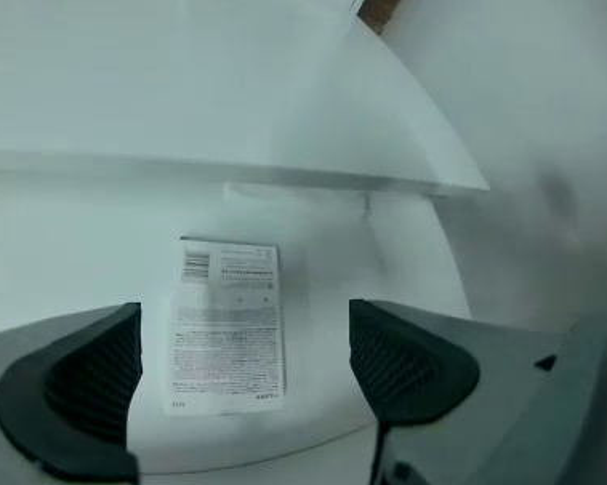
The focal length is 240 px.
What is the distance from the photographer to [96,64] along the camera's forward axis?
8.3cm

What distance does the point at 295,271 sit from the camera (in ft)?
0.770

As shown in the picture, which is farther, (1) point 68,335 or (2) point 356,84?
(2) point 356,84

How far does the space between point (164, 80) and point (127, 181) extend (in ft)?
0.426

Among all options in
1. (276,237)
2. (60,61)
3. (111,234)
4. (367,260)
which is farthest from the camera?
(367,260)

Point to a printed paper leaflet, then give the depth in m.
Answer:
[228, 325], 0.192 m

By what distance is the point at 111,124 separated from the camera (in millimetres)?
82

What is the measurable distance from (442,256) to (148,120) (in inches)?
10.96

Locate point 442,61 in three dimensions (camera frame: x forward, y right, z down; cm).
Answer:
(49.3, 38.5, -42.9)

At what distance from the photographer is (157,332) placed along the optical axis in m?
0.167

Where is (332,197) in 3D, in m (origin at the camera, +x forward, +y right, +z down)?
(0.281, 0.034, -0.051)

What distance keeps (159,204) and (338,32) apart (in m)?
0.288

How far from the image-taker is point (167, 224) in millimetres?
195

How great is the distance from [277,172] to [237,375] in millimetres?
158

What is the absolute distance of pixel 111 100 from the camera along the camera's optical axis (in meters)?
0.084

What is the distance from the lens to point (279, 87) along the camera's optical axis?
141 millimetres

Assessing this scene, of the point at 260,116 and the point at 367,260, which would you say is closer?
the point at 260,116

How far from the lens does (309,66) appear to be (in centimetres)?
16.7
